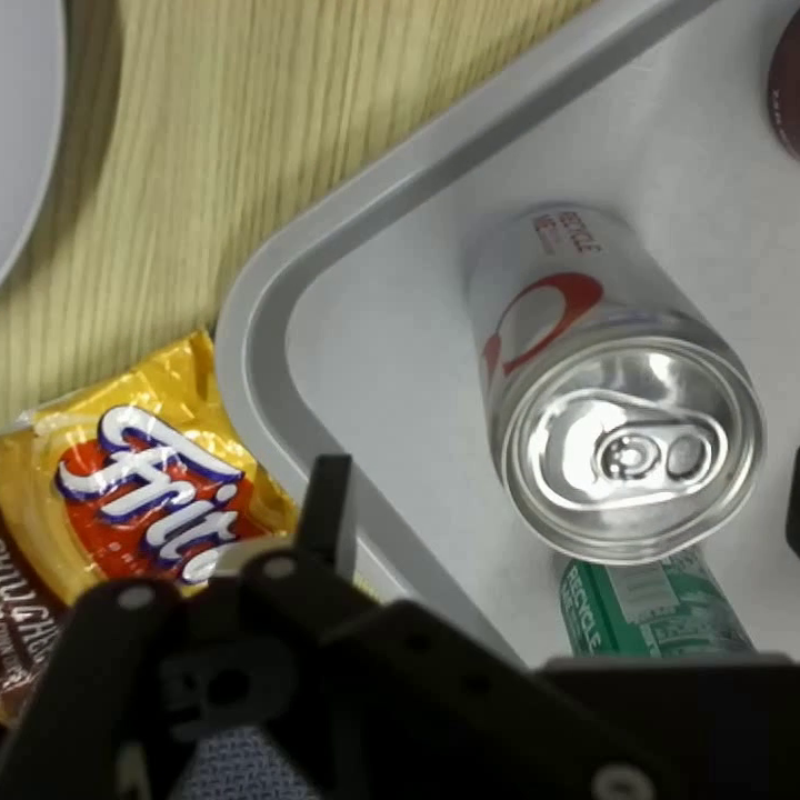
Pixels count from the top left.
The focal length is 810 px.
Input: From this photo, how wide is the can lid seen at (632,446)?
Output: 5.3 cm
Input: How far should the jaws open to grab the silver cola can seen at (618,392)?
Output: 4.9 cm
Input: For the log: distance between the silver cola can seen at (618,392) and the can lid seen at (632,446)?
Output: 1.2 cm
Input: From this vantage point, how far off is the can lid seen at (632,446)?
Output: 16.3 cm
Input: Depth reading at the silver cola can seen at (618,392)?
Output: 16.0 cm
